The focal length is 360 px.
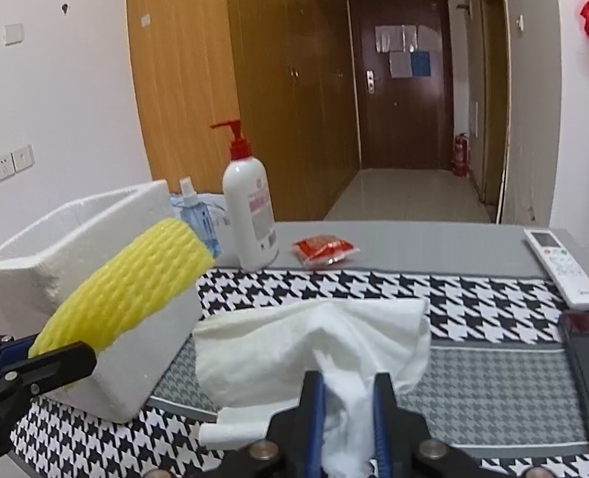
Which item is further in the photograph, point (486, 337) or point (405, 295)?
point (405, 295)

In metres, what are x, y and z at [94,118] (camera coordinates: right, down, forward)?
(-0.919, -0.570, 1.353)

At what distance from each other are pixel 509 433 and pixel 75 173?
63.69 inches

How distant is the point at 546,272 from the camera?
35.5 centimetres

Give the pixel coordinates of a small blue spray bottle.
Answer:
[194,217]

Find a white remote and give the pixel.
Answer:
(565,268)

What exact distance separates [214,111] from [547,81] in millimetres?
1388

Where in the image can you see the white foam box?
(76, 240)

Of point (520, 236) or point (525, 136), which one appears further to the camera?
point (525, 136)

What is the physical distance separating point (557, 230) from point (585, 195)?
84.9 centimetres

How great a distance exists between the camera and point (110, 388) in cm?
23.8

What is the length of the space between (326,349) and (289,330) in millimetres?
19

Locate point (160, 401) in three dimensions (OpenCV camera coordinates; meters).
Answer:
(-0.125, 0.139, 0.278)

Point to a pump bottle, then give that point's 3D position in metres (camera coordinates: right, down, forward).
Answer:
(249, 208), at (-0.057, -0.038, 0.436)

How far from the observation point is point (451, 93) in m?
3.238

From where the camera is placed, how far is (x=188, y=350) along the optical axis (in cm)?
34.0

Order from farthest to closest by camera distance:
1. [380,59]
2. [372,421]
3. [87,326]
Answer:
[380,59], [87,326], [372,421]

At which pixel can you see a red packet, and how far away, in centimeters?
[323,248], 44.1 centimeters

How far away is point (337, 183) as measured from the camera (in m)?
3.018

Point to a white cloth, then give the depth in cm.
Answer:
(318, 343), 11.8 cm

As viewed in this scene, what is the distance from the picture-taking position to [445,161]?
356.0 cm

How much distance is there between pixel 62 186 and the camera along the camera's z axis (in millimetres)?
1227

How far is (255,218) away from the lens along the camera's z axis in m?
0.448
